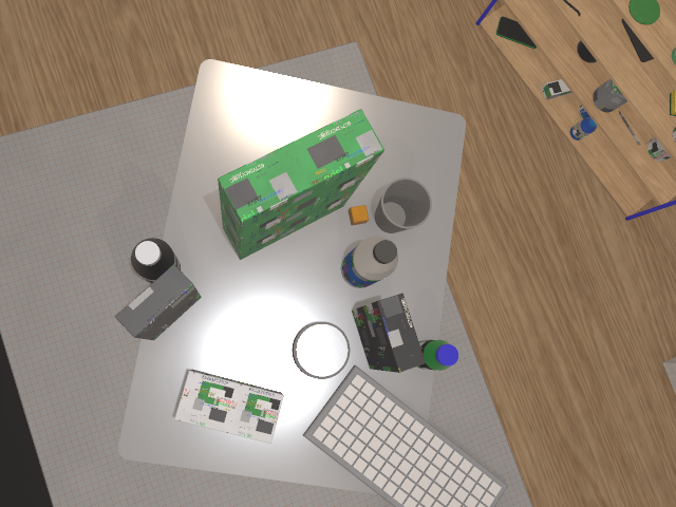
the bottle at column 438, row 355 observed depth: 87 cm
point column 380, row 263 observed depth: 83 cm
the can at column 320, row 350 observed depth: 92 cm
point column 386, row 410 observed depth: 94 cm
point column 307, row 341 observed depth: 92 cm
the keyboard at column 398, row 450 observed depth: 94 cm
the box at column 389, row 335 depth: 79 cm
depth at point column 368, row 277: 86 cm
